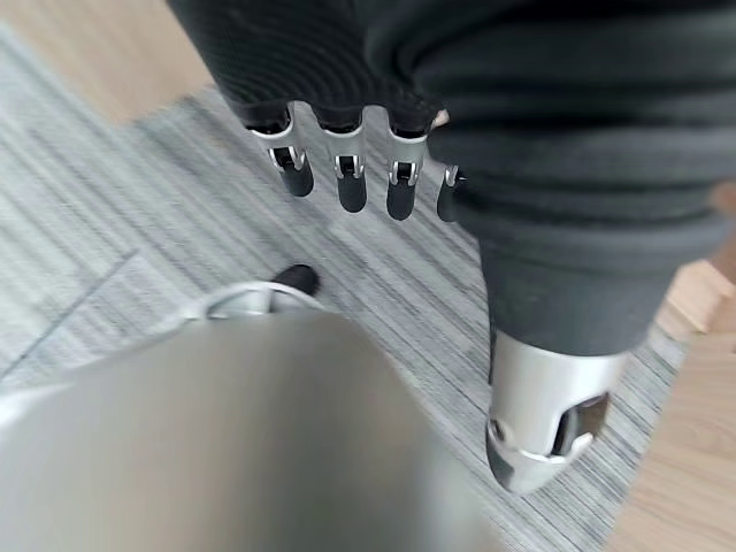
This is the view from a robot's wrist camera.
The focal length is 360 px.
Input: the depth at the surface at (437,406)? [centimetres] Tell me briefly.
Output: That's 59.9 centimeters.
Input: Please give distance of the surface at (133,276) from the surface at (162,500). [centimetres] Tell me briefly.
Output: Roughly 56.8 centimeters.
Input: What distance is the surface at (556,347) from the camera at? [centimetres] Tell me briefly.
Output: I'd estimate 6.2 centimeters.
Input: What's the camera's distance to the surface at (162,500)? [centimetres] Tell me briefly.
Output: About 10.7 centimeters from the camera.
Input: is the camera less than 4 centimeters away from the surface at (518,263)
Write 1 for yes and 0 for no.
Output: 0
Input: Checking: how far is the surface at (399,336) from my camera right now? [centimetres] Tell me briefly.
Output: That's 60.4 centimeters.
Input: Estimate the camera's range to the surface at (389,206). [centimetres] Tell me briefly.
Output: Approximately 18.8 centimeters.
